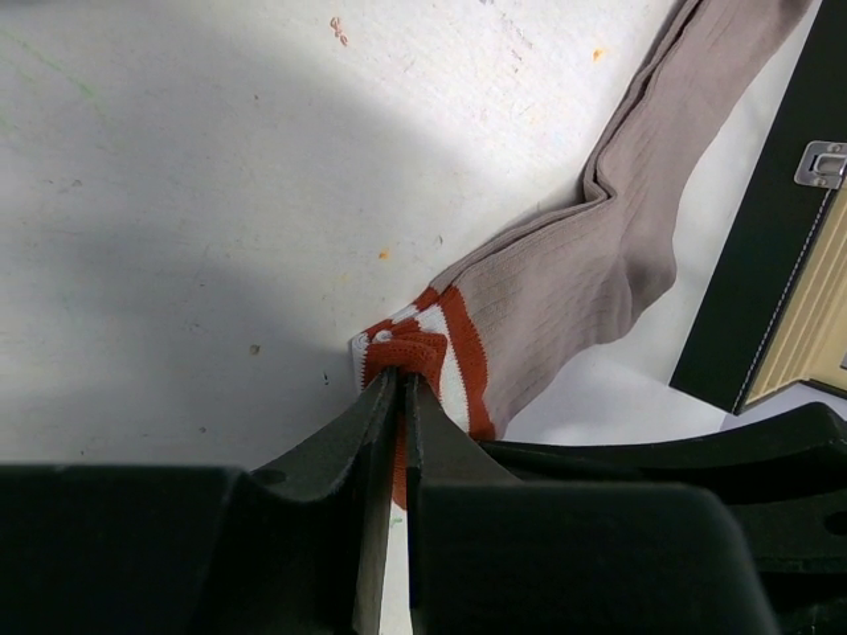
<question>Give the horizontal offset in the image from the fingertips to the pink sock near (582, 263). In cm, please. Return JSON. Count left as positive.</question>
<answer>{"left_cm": -7.1}</answer>
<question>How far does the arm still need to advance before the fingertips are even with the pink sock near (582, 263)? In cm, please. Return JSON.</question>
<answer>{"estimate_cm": 7.2}</answer>
